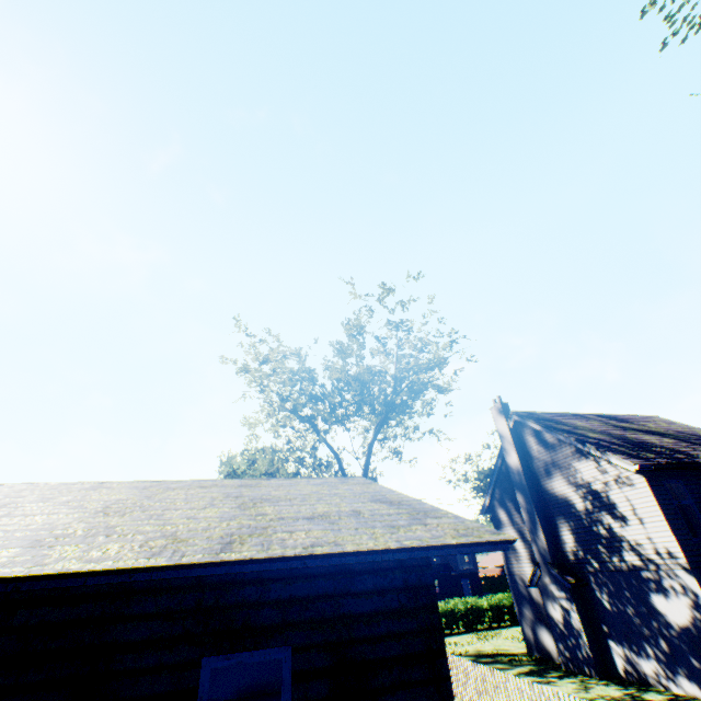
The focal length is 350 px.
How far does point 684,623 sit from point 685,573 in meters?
1.67

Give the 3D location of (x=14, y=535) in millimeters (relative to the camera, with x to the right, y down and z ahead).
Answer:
(-4164, 2289, 4348)

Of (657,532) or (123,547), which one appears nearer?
(123,547)

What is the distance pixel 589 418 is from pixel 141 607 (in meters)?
22.7

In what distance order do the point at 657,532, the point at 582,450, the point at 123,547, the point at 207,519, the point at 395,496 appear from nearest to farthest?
the point at 123,547 < the point at 207,519 < the point at 395,496 < the point at 657,532 < the point at 582,450

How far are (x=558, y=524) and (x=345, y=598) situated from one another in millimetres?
16626

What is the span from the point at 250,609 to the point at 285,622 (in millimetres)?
478

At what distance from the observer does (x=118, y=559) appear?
11.7 feet

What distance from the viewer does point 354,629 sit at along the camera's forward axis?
4.61 metres

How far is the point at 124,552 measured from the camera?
3.75m

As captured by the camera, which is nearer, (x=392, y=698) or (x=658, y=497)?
(x=392, y=698)

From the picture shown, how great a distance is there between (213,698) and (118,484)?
8916 millimetres

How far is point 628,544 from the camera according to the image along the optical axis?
13797 millimetres

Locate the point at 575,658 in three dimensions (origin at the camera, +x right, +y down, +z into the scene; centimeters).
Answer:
(961, 1316, 1496)

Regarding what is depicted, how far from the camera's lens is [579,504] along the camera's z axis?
15.9 metres

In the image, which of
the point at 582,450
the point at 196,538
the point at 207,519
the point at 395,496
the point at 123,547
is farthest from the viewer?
the point at 582,450

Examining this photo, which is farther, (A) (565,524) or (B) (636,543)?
(A) (565,524)

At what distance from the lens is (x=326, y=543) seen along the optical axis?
412 cm

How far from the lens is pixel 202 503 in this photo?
6457 millimetres

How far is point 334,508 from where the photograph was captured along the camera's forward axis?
20.0ft

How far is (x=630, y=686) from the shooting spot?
12.9 m

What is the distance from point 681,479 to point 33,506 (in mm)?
20270

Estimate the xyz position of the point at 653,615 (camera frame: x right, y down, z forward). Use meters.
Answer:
(11.04, 9.65, 12.78)
